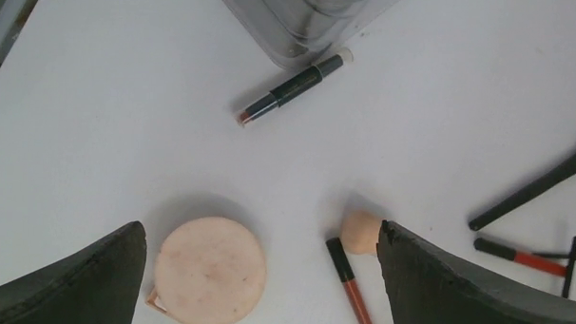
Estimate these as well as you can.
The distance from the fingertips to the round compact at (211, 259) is 7 inches.
